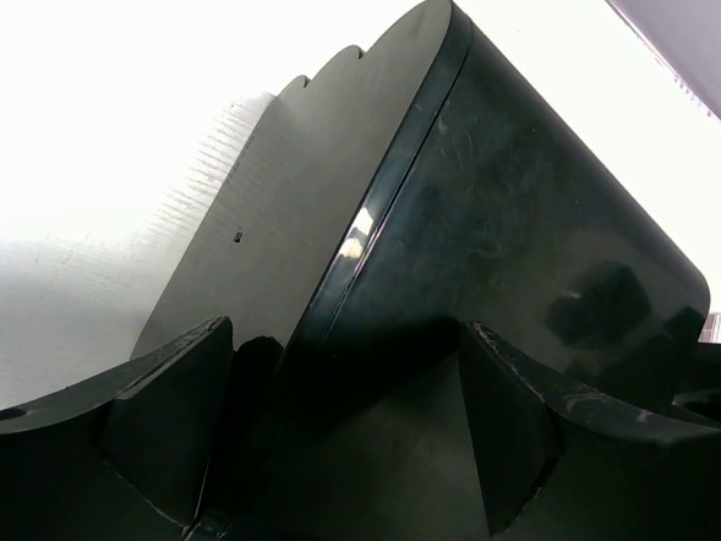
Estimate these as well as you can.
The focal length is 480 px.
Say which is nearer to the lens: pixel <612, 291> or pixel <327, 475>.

pixel <327, 475>

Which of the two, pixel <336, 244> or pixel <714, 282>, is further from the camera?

pixel <714, 282>

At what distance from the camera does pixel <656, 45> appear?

49.2 cm

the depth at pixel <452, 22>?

13.3 cm

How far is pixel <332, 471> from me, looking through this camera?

12.9 cm

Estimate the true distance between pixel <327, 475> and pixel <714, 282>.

64.0 cm

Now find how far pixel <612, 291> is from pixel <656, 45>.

44.6 cm

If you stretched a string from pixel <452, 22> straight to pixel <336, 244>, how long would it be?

7.0 cm

